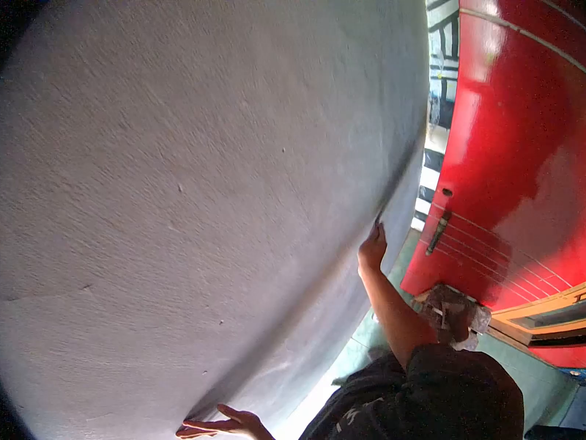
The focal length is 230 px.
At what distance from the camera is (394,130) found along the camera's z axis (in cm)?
44.5

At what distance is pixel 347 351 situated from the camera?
125.3 centimetres

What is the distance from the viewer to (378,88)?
1.015 feet

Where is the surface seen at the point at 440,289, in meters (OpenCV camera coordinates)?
(0.526, 0.246, 0.653)

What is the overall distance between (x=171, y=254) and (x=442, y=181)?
0.40m

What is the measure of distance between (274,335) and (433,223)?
436 mm

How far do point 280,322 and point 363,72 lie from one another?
0.43 m

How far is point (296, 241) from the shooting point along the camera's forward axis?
1.007ft

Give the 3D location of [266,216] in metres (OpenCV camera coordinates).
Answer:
(-0.029, -0.004, 0.238)

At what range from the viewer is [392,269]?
4.606 feet

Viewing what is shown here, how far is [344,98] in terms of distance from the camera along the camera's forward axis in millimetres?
253

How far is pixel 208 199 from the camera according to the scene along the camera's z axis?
6.74 inches

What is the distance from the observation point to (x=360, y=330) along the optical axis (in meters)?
1.26

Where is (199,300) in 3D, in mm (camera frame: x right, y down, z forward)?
(-95, 79, 202)

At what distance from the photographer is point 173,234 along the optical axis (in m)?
0.16
